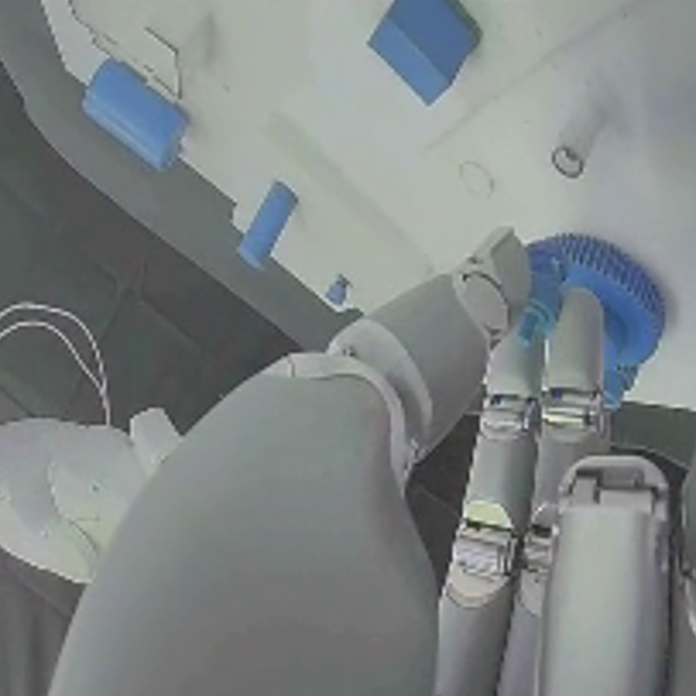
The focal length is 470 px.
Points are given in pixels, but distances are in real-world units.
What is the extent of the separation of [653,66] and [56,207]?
1.437m

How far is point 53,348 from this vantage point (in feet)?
3.844

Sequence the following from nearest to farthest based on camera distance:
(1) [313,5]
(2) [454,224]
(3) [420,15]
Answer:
(3) [420,15] → (1) [313,5] → (2) [454,224]

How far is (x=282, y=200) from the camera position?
25.4 cm

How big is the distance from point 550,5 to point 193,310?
4.379ft

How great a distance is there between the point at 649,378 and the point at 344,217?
6.71 inches

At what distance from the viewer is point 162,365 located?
1297mm

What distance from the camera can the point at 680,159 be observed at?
10.4 cm

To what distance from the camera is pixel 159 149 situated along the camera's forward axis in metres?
0.277

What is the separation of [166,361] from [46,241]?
1.457 ft

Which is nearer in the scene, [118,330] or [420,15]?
[420,15]

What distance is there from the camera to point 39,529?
32.8cm

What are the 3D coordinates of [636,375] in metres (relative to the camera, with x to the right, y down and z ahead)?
(0.129, 0.006, 0.185)

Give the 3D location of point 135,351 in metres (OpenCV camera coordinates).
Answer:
(-0.606, -0.007, 1.274)

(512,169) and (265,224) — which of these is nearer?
(512,169)

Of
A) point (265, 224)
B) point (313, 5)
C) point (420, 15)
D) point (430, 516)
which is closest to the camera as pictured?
point (420, 15)

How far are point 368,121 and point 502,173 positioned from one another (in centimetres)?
5.5

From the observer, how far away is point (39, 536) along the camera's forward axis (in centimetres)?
32.8

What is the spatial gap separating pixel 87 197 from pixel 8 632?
1099 mm

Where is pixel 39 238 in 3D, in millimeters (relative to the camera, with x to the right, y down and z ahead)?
(-858, -271, 1162)

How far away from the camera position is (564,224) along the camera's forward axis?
160 millimetres

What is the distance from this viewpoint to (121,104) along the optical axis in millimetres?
262
